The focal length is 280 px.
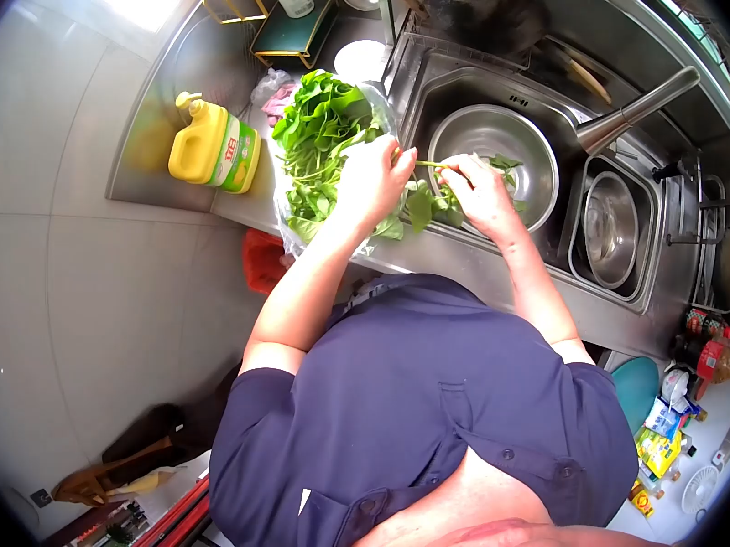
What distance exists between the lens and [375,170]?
27.6cm

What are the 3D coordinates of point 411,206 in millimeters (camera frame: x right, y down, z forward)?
(63, -91, 370)

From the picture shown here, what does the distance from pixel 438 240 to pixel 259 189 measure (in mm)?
412

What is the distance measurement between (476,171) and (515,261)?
0.12m

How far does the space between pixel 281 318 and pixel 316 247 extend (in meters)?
0.10

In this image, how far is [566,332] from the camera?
311 millimetres

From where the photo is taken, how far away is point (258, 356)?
11.84 inches

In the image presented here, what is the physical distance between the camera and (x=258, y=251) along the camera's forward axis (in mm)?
687

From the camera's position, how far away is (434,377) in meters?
0.22

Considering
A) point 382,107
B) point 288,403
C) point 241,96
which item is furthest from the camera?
point 241,96

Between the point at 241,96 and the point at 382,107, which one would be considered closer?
the point at 382,107

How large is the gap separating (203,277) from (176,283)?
0.08m

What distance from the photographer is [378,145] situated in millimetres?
284

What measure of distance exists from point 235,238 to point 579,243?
84.6 cm

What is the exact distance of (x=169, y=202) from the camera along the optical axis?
519 mm

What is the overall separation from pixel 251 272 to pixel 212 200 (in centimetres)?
23.0

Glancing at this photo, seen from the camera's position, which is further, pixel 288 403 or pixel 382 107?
pixel 382 107

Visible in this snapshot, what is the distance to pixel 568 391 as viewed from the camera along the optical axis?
18.1cm

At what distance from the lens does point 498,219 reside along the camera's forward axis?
29.7 cm

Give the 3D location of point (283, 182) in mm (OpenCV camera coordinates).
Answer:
(-139, -154, 445)

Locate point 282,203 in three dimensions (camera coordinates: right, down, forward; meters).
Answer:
(-0.135, -0.114, 0.435)

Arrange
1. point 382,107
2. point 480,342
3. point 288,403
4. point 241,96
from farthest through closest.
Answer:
point 241,96 > point 382,107 > point 480,342 > point 288,403
